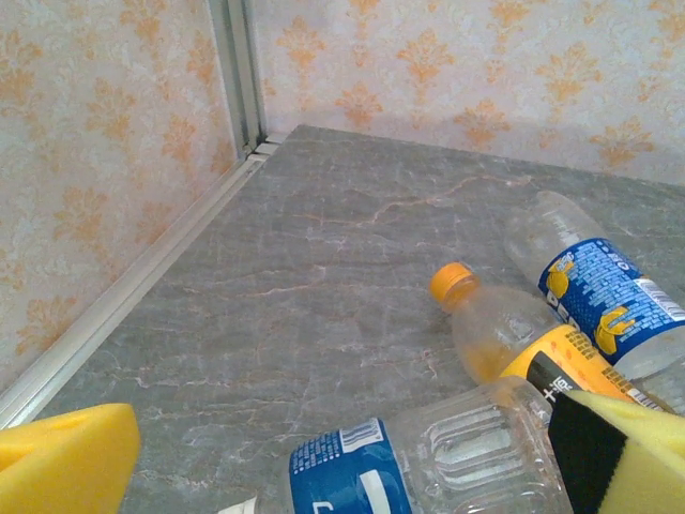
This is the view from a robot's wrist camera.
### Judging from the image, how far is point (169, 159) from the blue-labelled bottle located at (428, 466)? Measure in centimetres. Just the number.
39.5

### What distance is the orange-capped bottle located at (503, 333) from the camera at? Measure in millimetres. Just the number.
237

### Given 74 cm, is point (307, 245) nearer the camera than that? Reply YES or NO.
YES

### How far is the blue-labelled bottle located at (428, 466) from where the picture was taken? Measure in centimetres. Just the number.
17.4

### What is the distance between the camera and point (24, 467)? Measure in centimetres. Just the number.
6.5

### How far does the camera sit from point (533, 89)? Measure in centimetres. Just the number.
42.9

